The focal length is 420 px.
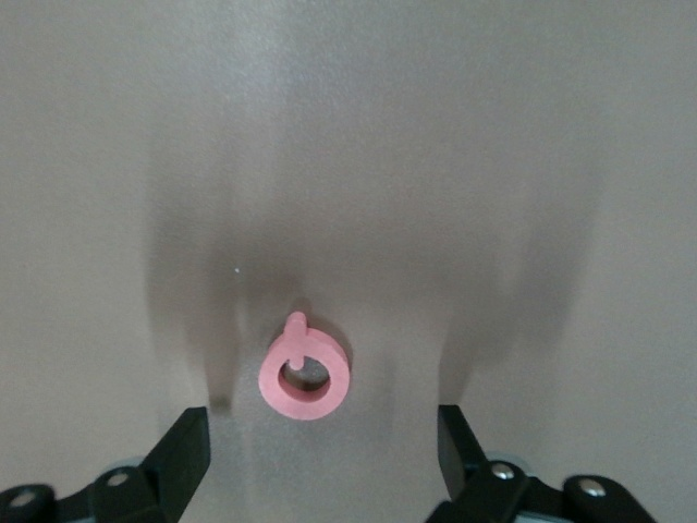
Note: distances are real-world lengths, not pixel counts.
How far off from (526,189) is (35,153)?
166 millimetres

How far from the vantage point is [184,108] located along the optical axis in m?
0.136

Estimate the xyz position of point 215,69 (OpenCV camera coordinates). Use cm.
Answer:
(-4.3, -6.2, 13.4)

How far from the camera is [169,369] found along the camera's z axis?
0.520ft

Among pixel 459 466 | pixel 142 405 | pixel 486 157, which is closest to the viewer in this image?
pixel 459 466

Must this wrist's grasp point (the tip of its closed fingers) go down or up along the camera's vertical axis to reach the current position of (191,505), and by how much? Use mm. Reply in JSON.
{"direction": "down", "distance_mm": 40}

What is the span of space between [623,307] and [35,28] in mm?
220

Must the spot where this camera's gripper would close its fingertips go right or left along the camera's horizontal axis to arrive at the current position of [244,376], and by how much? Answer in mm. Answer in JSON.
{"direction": "left", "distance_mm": 29}

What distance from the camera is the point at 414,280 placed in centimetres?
15.1

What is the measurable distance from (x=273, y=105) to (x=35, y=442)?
0.161m

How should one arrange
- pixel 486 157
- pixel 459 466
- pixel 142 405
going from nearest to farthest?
pixel 459 466 < pixel 486 157 < pixel 142 405

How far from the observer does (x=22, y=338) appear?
15.5cm

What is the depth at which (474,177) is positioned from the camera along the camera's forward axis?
142 millimetres

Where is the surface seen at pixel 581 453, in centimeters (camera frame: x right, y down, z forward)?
(9.4, 7.8, 17.0)

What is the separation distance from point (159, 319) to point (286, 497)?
0.090 metres

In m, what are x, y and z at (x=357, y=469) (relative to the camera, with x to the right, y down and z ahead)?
(0.003, 0.083, 0.169)

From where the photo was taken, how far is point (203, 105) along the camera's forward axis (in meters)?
0.136

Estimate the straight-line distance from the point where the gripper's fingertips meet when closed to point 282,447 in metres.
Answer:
0.021

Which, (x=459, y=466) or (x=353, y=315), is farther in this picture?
(x=353, y=315)

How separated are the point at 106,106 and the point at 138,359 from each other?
0.090 m

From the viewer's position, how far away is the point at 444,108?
0.137 meters

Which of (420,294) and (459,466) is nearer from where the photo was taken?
(459,466)

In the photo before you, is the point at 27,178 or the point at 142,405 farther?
the point at 142,405

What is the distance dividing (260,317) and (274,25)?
97mm

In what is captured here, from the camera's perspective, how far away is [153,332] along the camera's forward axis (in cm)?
15.5

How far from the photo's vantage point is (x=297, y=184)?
0.467ft

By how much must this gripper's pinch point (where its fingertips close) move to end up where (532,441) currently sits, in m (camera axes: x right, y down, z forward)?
(0.084, 0.012, 0.004)
